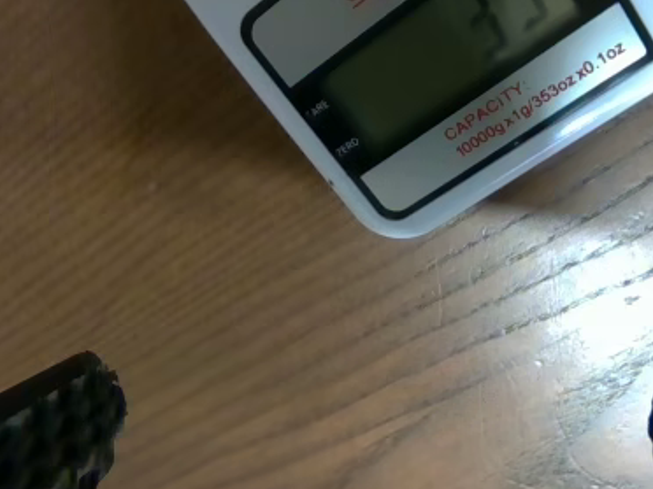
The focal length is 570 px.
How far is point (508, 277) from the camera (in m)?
0.149
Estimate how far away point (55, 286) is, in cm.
16.8
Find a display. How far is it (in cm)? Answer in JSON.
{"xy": [504, 6], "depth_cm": 11.3}
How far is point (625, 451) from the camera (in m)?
0.158
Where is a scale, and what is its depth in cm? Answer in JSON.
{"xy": [446, 16], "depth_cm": 11.4}
